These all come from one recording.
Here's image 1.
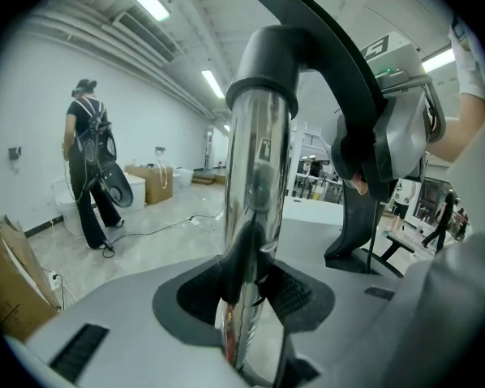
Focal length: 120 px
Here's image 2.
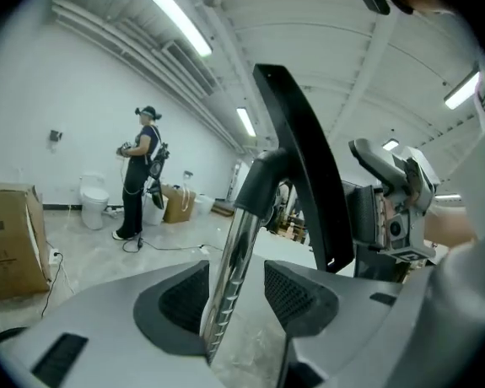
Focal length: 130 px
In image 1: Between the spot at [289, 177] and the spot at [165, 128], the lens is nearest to the spot at [165, 128].
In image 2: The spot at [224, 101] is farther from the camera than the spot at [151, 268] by 1.57m.
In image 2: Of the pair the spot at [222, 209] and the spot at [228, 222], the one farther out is the spot at [222, 209].
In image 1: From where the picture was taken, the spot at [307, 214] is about 0.97m away.
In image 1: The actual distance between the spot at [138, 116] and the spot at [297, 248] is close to 3.32m.
